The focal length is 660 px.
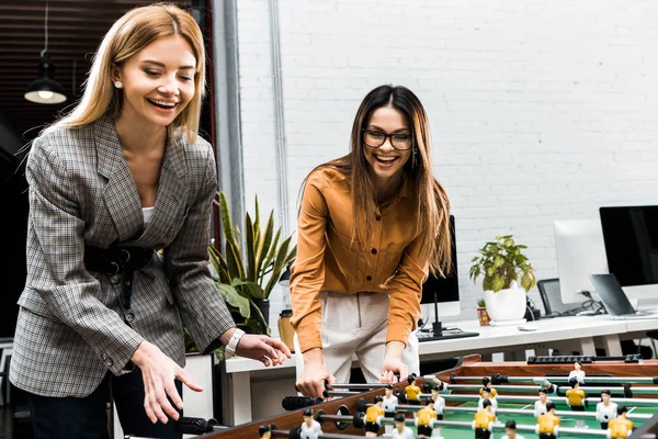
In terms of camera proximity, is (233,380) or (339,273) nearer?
(339,273)

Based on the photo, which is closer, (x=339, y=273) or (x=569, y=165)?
(x=339, y=273)

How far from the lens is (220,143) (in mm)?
4754

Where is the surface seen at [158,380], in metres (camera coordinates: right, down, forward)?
(-0.31, 0.29, 1.20)

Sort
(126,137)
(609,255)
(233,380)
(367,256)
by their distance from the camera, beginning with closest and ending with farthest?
(126,137) < (367,256) < (233,380) < (609,255)

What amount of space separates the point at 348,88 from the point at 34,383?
142 inches

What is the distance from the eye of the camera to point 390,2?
15.8ft

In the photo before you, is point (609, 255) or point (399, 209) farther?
point (609, 255)

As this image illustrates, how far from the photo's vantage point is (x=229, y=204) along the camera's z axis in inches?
183

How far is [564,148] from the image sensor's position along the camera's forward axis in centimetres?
504

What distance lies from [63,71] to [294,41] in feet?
13.4

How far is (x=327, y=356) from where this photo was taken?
206cm

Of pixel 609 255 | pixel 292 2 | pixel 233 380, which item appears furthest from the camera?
pixel 292 2

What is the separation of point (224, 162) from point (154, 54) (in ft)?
11.0

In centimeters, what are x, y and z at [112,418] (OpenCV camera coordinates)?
(-79, 72, 239)

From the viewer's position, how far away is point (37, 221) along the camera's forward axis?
4.36ft

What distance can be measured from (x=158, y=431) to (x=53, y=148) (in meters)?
0.65

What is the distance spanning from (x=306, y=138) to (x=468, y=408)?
333 cm

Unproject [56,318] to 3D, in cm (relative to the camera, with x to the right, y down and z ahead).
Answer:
(-56, 21, 137)

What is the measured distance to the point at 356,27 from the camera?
4.70 m

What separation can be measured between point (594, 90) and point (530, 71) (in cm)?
55

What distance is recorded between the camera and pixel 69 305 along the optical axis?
1.27m

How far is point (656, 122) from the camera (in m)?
5.22
